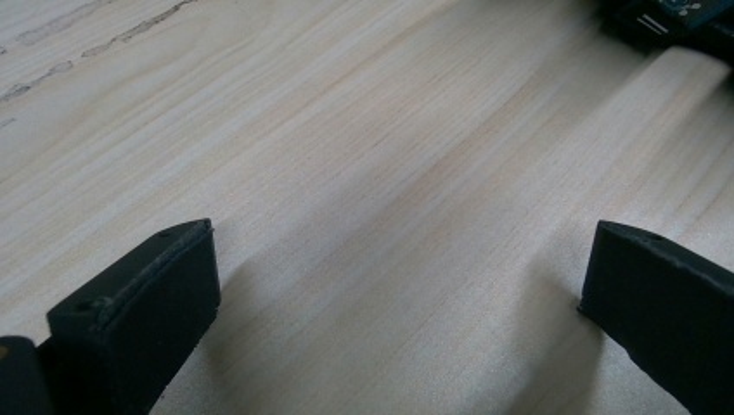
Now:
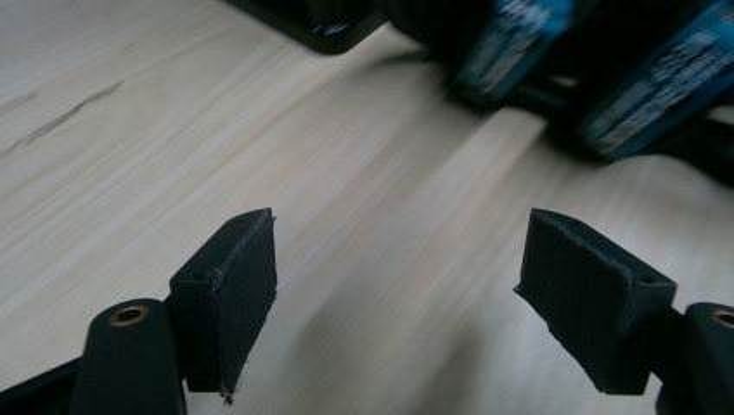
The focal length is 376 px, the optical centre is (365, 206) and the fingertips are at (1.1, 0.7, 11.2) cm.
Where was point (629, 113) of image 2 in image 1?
out of view
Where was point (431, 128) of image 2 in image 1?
[586, 62]
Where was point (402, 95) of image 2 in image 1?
[549, 22]
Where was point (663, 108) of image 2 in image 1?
out of view
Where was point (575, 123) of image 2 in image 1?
out of view
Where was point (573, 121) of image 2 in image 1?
out of view
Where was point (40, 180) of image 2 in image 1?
[139, 80]
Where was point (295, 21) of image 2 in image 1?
out of view
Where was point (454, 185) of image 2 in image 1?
[616, 130]
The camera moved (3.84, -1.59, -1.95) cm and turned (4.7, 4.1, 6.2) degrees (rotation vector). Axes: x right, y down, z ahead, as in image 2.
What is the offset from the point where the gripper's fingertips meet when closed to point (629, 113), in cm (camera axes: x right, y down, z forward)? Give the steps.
Same point in image 1: out of view, so can't triangulate
Estimated depth ≈ 13.8 cm
Right of the camera = (x − centre x) × depth ÷ focal length = (629 − 365) × 13.8 ÷ 376 = 9.7 cm
Down from the camera = (y − centre y) × depth ÷ focal length = (113 − 206) × 13.8 ÷ 376 = -3.4 cm
Offset = (right, down, depth) − fingertips = (9.7, -3.4, 13.8) − (1.1, 0.7, 11.2) = (8.6, -4.1, 2.6) cm
Between the fingers? no
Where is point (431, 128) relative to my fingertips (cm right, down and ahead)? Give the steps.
Same point in image 1: (586, 62)
Lens distortion: small
With the camera's turn undone = (586, 62) rotated by (-4.7, -4.1, -6.2) degrees = (532, 81)
Parallax in x = 532 − 431 = 101 px
Pixels from centre = 532 − 365 = 167 px
Depth = (focal length × move right − pixels from centre × move ahead) ÷ parallax = (376 × 3.84 − 167 × (-1.95)) ÷ 101 = (1443.84 − (-325.65)) ÷ 101 = 1769.49 ÷ 101 = 17.5 cm
Right of the camera = (x − centre x) × depth ÷ focal length = (431 − 365) × 17.5 ÷ 376 = 3.1 cm
Down from the camera = (y − centre y) × depth ÷ focal length = (128 − 206) × 17.5 ÷ 376 = -3.6 cm
Offset = (right, down, depth) − fingertips = (3.1, -3.6, 17.5) − (1.1, 0.7, 11.2) = (2.0, -4.3, 6.3) cm
Between the fingers? no
